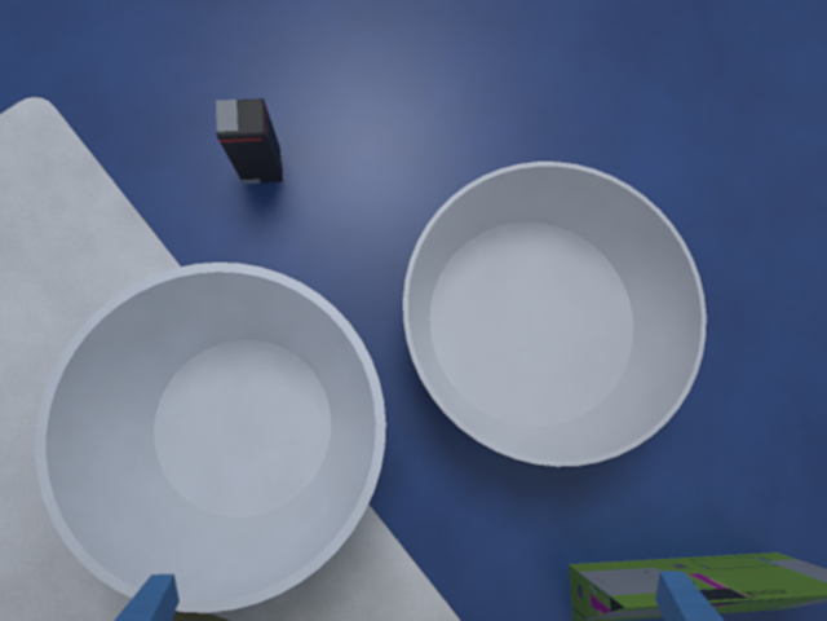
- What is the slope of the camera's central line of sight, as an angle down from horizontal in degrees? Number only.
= 79
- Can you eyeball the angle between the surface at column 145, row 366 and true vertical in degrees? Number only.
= 25
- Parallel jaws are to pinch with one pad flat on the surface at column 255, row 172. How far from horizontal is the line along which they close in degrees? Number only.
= 0
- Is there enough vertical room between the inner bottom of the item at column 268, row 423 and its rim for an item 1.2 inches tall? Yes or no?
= Yes
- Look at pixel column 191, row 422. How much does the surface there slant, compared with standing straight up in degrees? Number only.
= 90
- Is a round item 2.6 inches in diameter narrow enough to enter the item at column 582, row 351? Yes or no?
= Yes
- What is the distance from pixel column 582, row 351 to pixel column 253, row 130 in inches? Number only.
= 6.9
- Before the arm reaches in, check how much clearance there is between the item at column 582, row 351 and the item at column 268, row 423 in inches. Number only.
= 0.7
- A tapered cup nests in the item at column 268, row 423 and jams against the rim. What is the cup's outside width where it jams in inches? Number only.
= 4.6
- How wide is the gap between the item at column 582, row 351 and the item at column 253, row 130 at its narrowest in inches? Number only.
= 2.9
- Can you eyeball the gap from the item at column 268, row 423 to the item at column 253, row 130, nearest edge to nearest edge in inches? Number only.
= 2.1
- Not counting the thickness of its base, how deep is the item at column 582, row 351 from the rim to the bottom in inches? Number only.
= 1.5
